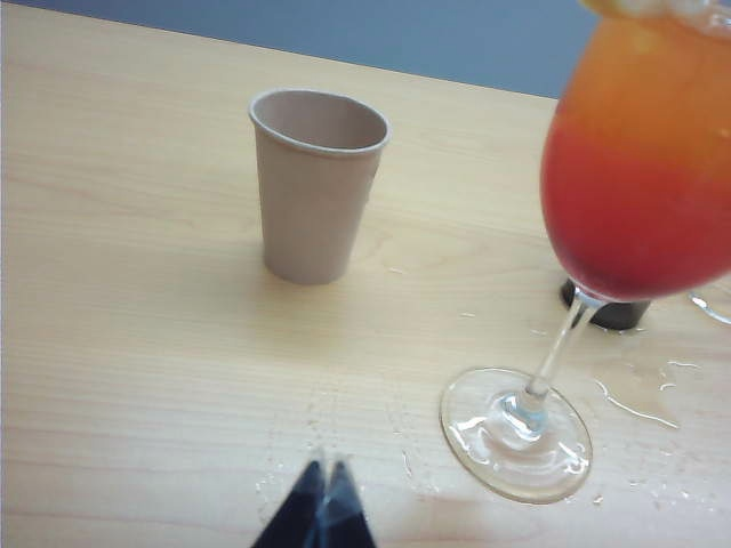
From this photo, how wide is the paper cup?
6.1 cm.
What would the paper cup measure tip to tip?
11.1 cm.
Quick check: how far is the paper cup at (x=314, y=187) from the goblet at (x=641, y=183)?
15.7 cm.
